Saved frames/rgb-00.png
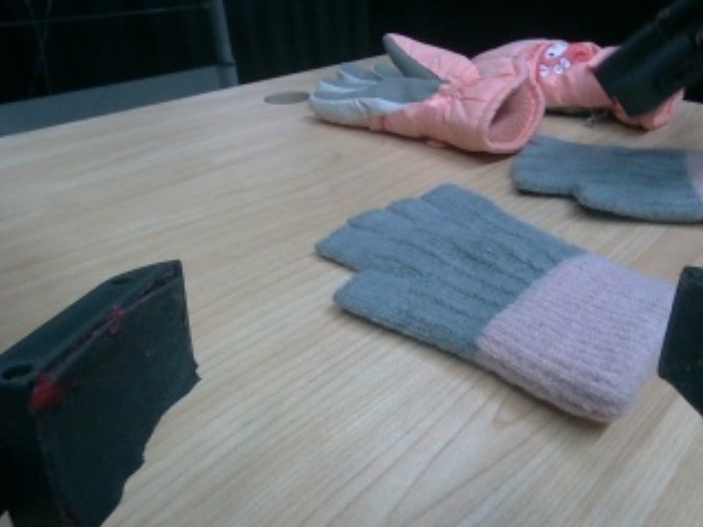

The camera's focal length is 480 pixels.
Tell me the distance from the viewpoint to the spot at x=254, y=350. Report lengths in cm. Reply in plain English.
About 18.9 cm from the camera.
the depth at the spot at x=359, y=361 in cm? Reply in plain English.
Maybe 18.1 cm.
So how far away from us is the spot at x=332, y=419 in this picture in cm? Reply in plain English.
15.9 cm from the camera.
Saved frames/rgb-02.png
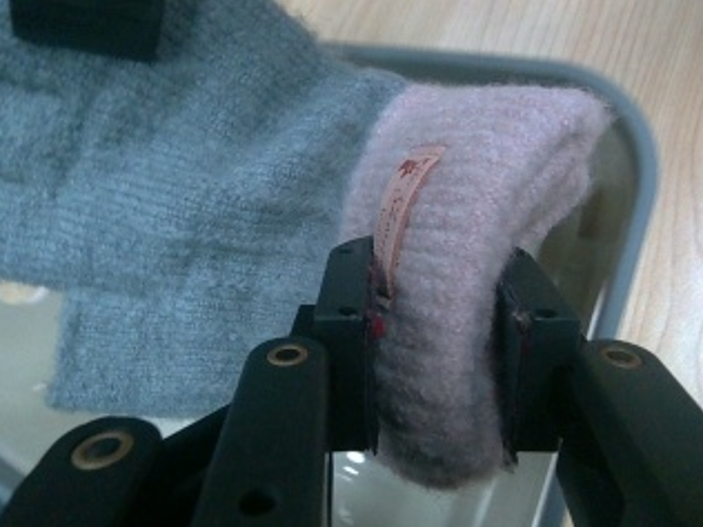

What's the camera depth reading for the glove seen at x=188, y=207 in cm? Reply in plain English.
I'd say 10.3 cm.
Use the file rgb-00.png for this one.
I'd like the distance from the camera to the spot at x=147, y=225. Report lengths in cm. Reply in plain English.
The camera is 28.0 cm from the spot at x=147, y=225.
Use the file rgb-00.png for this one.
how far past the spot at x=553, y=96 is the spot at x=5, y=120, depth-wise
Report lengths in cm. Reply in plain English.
Close to 95.8 cm.
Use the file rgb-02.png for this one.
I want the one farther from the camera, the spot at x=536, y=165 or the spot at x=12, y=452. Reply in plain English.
Looks like the spot at x=12, y=452.
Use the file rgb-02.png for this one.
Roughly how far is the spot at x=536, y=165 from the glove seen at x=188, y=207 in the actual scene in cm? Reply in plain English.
Estimated: 7.1 cm.
